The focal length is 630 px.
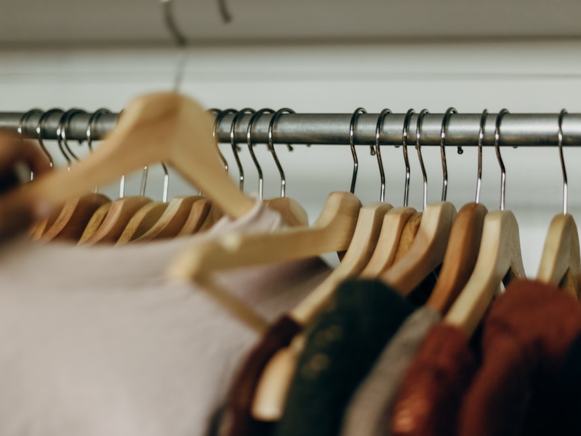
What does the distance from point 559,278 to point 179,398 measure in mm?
308

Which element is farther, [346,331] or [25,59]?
[25,59]

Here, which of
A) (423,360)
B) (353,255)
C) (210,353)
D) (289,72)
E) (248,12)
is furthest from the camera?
(289,72)

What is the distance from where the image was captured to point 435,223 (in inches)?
20.0

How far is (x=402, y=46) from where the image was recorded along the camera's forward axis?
2.94 ft

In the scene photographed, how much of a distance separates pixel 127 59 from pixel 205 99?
0.15 metres

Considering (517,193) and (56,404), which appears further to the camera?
(517,193)

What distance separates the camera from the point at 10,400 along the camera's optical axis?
367 millimetres

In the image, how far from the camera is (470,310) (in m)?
0.42

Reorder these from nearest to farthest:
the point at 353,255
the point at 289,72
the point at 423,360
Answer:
the point at 423,360
the point at 353,255
the point at 289,72

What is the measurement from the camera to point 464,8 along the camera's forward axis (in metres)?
0.73

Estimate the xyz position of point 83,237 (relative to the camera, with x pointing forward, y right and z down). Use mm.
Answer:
(600, -198, 19)

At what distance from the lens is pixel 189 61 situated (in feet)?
3.27

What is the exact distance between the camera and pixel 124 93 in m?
1.04

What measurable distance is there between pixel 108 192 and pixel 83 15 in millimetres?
301

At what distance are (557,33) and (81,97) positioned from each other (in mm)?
740

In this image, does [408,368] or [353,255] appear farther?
[353,255]

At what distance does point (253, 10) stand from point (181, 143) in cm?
44

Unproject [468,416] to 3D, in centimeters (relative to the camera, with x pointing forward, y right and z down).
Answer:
(32, 9, 10)

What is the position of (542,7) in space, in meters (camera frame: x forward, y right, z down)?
(0.71, 0.28, -0.24)

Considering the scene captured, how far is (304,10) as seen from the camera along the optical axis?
0.78 metres

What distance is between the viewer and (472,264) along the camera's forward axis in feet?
1.72

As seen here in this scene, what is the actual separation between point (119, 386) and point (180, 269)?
4.1 inches
